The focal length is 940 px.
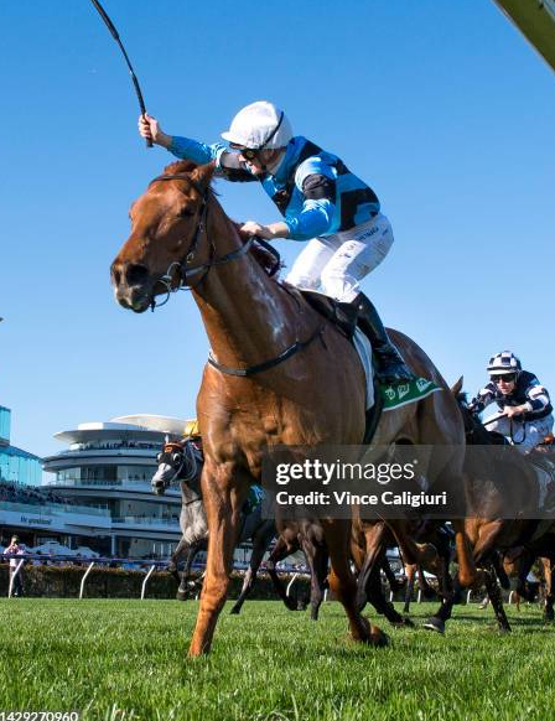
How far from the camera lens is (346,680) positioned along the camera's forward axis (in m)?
3.55

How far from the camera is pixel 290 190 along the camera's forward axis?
19.0 feet

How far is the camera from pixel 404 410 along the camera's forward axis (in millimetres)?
6597

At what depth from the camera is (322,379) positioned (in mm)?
5035

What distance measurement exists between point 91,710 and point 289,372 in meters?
2.49

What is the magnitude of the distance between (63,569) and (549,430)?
1861 centimetres

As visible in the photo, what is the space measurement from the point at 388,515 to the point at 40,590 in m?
20.6

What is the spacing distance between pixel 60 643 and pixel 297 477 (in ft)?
4.92

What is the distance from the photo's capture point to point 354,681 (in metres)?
3.54

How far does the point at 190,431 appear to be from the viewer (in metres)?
14.5

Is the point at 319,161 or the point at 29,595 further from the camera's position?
the point at 29,595

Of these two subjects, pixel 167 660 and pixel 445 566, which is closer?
pixel 167 660

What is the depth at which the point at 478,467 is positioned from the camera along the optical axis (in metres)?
9.55

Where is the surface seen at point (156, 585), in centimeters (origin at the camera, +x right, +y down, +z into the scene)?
(-355, 660, 2767)

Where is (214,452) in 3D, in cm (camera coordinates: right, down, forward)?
(-32, 48, 486)

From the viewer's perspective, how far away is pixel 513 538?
32.6 feet

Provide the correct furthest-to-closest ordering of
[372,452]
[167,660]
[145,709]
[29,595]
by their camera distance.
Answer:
[29,595]
[372,452]
[167,660]
[145,709]

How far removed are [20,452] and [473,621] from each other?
72.1 meters

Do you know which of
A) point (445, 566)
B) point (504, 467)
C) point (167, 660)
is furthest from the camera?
point (445, 566)

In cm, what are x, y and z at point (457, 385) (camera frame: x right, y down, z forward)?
(178, 25, 928)

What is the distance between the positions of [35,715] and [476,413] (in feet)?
25.3

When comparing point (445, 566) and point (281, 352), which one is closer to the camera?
point (281, 352)

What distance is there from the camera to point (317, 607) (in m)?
11.4
